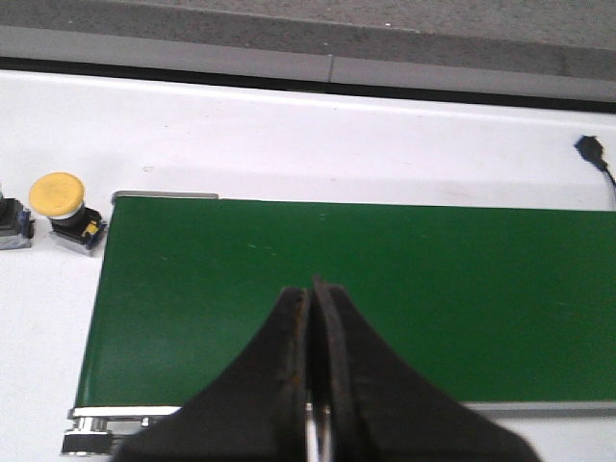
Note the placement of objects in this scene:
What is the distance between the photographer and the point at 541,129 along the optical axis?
537mm

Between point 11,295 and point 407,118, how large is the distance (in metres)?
0.413

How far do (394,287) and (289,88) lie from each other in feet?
0.920

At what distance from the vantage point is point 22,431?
1.095 feet

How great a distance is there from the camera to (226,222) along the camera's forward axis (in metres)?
0.358

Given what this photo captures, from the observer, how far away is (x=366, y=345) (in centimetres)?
8.6

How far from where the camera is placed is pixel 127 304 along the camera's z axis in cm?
31.8

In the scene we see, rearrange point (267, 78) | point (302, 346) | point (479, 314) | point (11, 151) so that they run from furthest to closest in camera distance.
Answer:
point (267, 78), point (11, 151), point (479, 314), point (302, 346)

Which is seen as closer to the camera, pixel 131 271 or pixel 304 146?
pixel 131 271

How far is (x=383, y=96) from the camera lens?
538 mm

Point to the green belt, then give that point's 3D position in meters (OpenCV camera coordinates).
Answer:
(409,289), at (0.074, 0.058, 0.347)

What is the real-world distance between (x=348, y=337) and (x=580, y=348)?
317mm

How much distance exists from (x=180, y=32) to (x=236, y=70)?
2.84 inches

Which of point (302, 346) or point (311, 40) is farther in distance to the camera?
point (311, 40)

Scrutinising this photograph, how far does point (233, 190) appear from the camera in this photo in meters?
0.452

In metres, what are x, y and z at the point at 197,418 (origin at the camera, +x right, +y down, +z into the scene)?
(-0.015, 0.028, 0.063)

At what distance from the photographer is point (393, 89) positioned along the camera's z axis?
52.7cm

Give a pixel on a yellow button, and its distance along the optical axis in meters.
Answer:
(58, 196), 0.347 meters

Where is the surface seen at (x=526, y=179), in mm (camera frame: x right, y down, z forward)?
(228, -32, 497)
